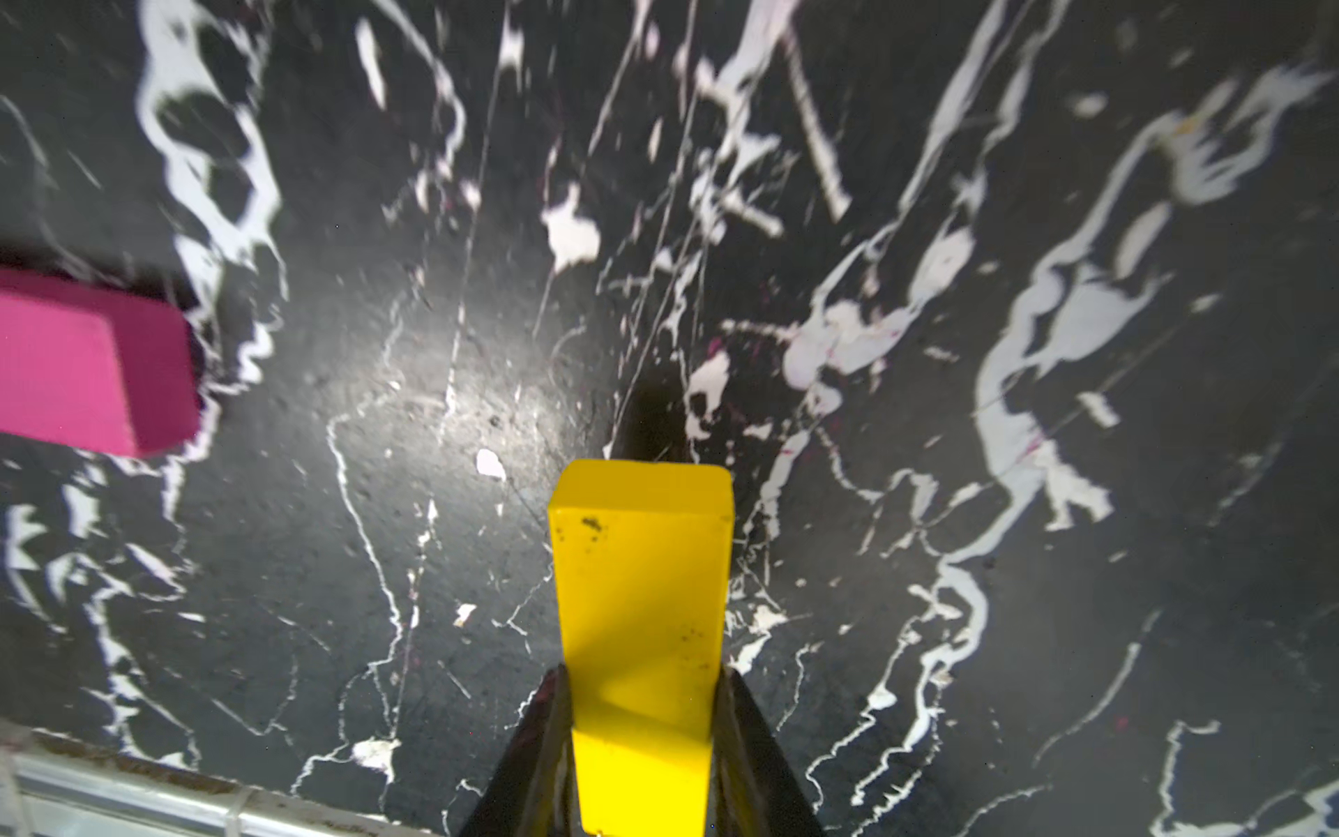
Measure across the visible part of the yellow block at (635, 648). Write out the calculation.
True size ≈ 2.8 cm
Opposite edges: (563, 648), (720, 648)
Size in the image = 720 - 563 = 157 px
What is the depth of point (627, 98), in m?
0.084
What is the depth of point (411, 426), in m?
0.107
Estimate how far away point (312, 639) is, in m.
0.130
